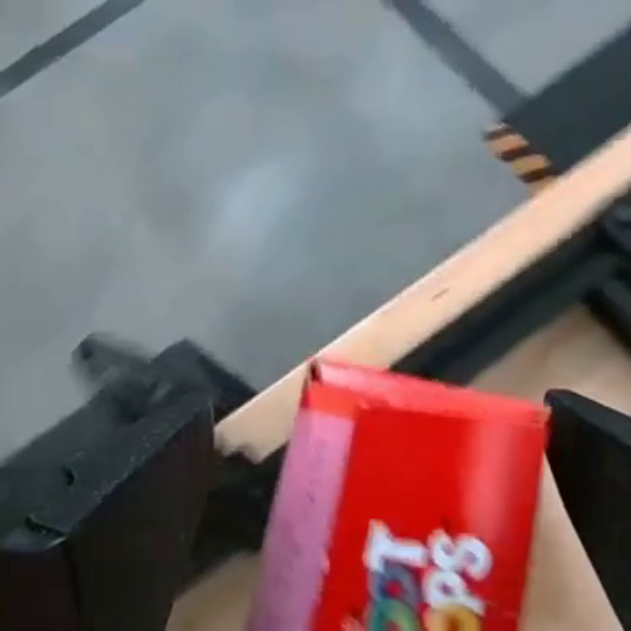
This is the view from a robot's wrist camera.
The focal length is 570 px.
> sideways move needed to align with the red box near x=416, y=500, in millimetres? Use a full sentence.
The TCP must translate sideways to align with the red box near x=416, y=500, by 4 mm to the right.
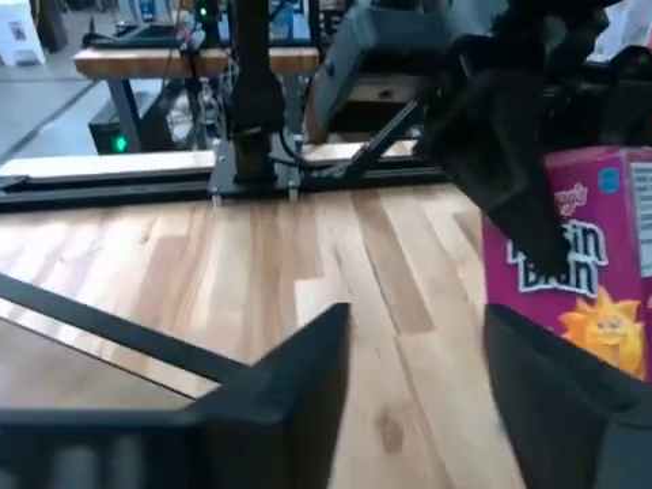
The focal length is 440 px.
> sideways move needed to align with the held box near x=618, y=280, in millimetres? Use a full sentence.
The TCP must translate sideways to align with the held box near x=618, y=280, by 71 mm to the right.
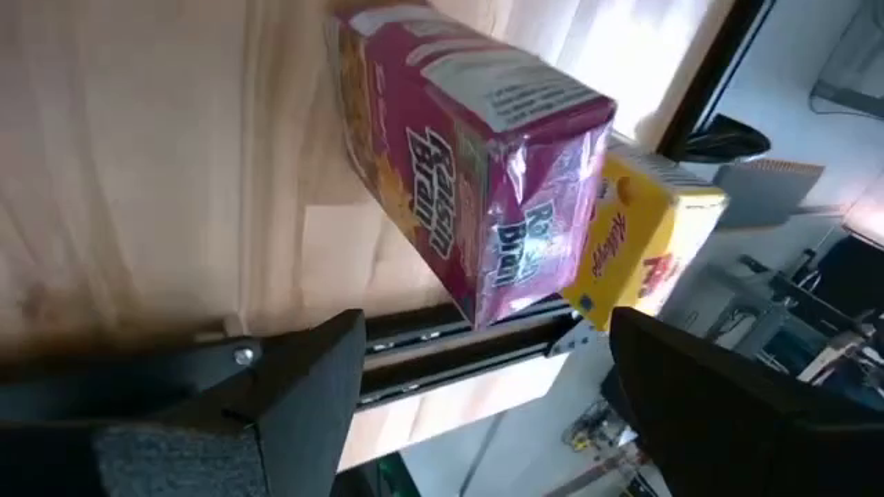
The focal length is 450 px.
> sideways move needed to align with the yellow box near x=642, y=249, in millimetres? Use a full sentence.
The TCP must translate sideways to align with the yellow box, by 67 mm to the right.
